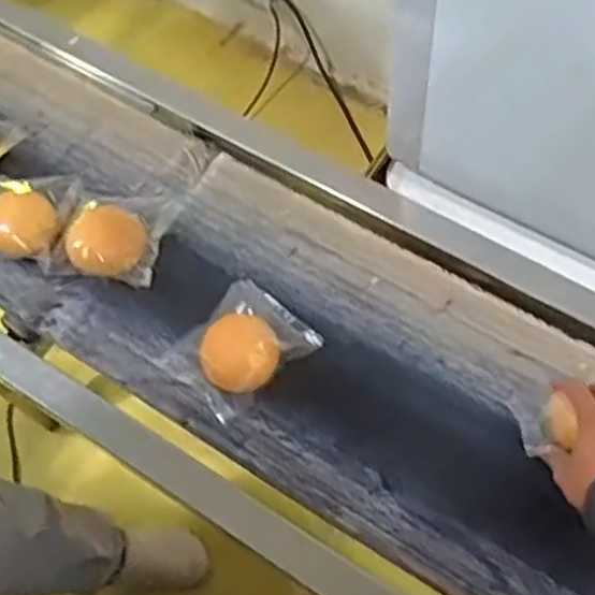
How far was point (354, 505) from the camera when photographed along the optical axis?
70.8 centimetres

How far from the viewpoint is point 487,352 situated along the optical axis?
2.531 feet

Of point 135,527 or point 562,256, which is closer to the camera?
point 562,256

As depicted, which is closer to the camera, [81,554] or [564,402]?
[564,402]

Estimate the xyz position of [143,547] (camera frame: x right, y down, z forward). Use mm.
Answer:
(-270, 440, 1331)

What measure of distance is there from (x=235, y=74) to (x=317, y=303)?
152.4 centimetres

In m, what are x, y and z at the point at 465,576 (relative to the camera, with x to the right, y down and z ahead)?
(0.153, 0.253, 0.669)

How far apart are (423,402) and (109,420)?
32.3 cm

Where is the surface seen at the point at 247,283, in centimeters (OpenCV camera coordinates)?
(-5.2, -1.5, 79.9)

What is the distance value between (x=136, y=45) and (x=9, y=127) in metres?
1.39

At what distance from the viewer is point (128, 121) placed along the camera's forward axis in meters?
0.95

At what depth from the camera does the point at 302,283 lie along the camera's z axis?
821 millimetres

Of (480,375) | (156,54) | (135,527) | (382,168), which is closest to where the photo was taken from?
(480,375)

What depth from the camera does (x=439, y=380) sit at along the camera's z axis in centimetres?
76.5

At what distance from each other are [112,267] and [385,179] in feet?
1.46

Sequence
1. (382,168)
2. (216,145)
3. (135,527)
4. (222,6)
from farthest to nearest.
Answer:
(222,6) > (135,527) > (382,168) > (216,145)

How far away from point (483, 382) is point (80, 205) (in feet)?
1.58

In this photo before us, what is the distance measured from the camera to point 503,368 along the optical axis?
76.1cm

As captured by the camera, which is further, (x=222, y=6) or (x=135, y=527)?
(x=222, y=6)

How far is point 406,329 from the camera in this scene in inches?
31.14

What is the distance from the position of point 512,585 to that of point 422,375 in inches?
8.65

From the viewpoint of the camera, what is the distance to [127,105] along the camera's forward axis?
959 millimetres

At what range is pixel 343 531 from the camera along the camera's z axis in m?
0.70
